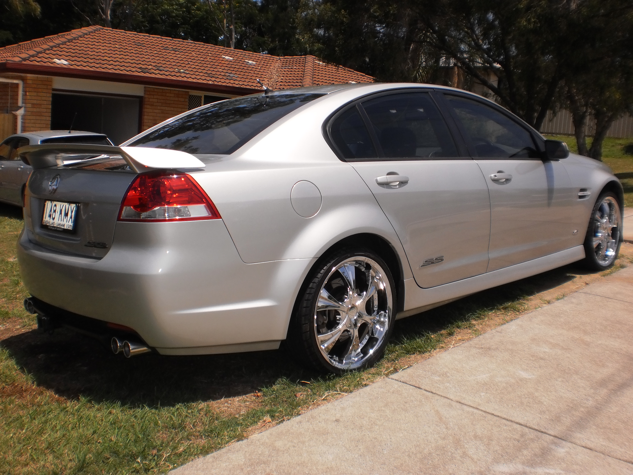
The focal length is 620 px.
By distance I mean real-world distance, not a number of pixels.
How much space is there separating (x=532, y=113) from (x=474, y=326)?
9.54 metres

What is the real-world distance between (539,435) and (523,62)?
9.47 m

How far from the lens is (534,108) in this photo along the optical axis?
41.4ft

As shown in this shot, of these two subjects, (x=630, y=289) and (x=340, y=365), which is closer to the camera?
(x=340, y=365)

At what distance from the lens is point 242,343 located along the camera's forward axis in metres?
2.92

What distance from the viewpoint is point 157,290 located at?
2648 mm

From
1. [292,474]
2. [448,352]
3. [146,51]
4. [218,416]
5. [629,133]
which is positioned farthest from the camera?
[629,133]

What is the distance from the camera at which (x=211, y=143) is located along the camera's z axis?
3291 millimetres

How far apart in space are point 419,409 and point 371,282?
2.47 ft

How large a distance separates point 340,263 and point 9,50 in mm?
17185

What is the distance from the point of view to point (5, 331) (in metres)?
4.10

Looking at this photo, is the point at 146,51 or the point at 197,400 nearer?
the point at 197,400

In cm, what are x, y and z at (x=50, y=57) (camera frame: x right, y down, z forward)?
(-645, -436, 1494)

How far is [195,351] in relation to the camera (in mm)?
2855

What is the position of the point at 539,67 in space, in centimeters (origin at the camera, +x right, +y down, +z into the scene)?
(394, -301, 1092)

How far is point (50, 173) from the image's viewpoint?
3.28 metres

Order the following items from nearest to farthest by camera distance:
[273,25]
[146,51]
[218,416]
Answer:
1. [218,416]
2. [146,51]
3. [273,25]

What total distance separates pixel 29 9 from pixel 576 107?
67.2ft

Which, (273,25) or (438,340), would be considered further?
(273,25)

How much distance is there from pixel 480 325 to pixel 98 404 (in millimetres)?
2546

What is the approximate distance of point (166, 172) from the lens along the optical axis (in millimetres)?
2734

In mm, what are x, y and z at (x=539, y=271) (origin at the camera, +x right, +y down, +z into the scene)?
(1694, 259, 4680)

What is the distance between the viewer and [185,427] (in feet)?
9.15
